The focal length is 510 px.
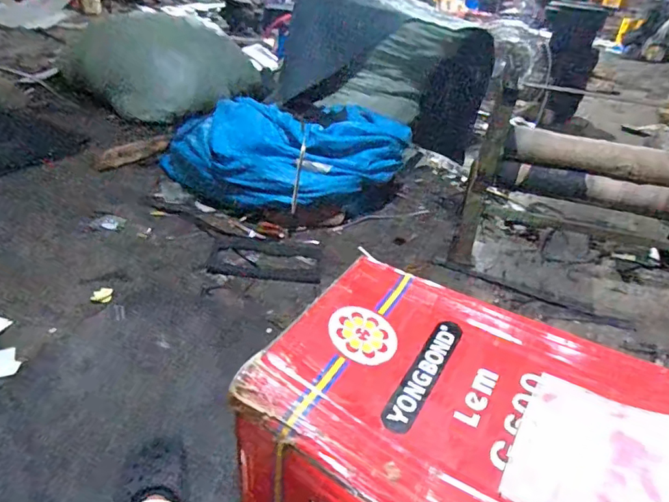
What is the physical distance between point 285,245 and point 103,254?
0.451 metres

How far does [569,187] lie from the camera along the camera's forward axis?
126.7 centimetres

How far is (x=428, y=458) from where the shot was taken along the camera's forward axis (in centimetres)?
39.5

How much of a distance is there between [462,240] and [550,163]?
0.290 metres

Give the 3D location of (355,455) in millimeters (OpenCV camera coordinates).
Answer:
(16, 155, 385)

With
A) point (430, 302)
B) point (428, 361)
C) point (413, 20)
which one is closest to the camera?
point (428, 361)

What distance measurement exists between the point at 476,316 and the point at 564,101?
2.230 m

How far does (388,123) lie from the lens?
1626 mm

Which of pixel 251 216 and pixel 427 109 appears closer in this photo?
pixel 251 216

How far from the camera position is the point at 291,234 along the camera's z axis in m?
1.370

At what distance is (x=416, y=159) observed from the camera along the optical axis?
6.061ft

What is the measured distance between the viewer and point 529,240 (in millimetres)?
1453

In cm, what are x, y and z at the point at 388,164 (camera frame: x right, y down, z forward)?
(15.6, -25.0, 146.2)

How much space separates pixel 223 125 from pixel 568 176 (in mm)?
903

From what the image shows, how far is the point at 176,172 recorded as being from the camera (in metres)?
1.431

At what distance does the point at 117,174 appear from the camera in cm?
158.9

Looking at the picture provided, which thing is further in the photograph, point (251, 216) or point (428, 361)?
point (251, 216)

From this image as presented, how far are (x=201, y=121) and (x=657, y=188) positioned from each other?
1184 millimetres

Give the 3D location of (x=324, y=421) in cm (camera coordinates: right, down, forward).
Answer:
(-0.8, 13.4, 40.1)

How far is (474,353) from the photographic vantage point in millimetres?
478

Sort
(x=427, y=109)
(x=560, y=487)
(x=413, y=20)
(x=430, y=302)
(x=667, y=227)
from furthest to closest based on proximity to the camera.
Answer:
1. (x=427, y=109)
2. (x=413, y=20)
3. (x=667, y=227)
4. (x=430, y=302)
5. (x=560, y=487)

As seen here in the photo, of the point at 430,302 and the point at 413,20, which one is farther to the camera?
the point at 413,20

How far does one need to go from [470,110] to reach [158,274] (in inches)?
46.95
